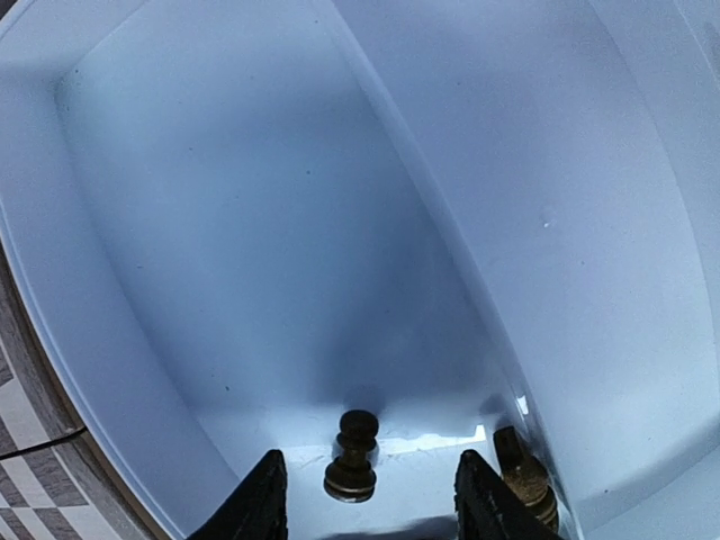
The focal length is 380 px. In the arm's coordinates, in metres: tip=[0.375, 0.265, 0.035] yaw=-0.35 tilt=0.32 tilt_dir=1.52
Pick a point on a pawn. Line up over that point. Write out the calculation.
Pawn: pixel (351, 478)
Going straight down, the gripper lands at: (375, 446)
Error right in the picture: about -0.007 m
Error up in the picture: about -0.008 m
Picture right, in the arm's axes = (cos(yaw), sin(yaw)) = (cos(-0.35), sin(-0.35)) = (0.939, -0.343)
Picture up, in the arm's axes = (-sin(yaw), cos(yaw)) = (0.343, 0.939)
Move = error right * picture right + error up * picture up = -0.007 * (0.939, -0.343) + (-0.008) * (0.343, 0.939) = (-0.009, -0.005) m
Goal = tip + move = (0.375, 0.265) + (-0.009, -0.005) = (0.366, 0.260) m
Length of the move = sqrt((-0.009)^2 + (-0.005)^2) = 0.010 m
Lined up before the move (within 0.02 m)? 0.010 < 0.02, so yes
